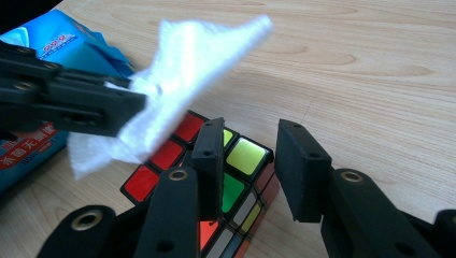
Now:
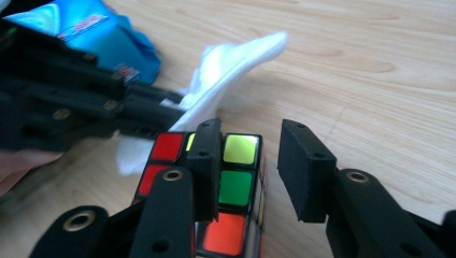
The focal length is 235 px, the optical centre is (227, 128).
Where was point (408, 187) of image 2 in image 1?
[372, 171]
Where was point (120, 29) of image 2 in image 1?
[90, 46]
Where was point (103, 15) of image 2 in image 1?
[71, 34]
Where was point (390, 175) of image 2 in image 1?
[356, 162]
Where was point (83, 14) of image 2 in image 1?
[52, 35]
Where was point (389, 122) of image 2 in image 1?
[353, 110]
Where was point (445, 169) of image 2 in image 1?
[405, 150]
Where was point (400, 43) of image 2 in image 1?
[360, 35]
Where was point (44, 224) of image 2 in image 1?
[28, 245]
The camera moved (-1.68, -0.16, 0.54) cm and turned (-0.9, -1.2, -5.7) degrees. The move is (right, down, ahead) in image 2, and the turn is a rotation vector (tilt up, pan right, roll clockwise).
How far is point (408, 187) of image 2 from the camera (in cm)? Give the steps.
Same point in image 1: (372, 171)
Lens distortion: small
With the camera's turn undone = (372, 171) rotated by (0.9, 1.2, 5.7) degrees = (374, 182)
Shift in x = 374 - 408 = -34 px
Pixels from centre = 374 - 227 = 147 px
Depth = (focal length * move right - pixels from centre * move ahead) / shift = (235 * (-1.68) - 147 * 0.54) / (-34) = (-394.8 - 79.38) / (-34) = -474.18 / (-34) = 13.9 cm
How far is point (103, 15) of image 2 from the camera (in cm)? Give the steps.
Same point in image 1: (71, 34)
Lens distortion: small
With the camera's turn undone = (71, 34) rotated by (0.9, 1.2, 5.7) degrees = (87, 16)
Shift in x = 87 - 103 = -16 px
Pixels from centre = 87 - 227 = -140 px
Depth = (focal length * move right - pixels from centre * move ahead) / shift = (235 * (-1.68) - (-140) * 0.54) / (-16) = (-394.8 - (-75.6)) / (-16) = -319.2 / (-16) = 19.9 cm
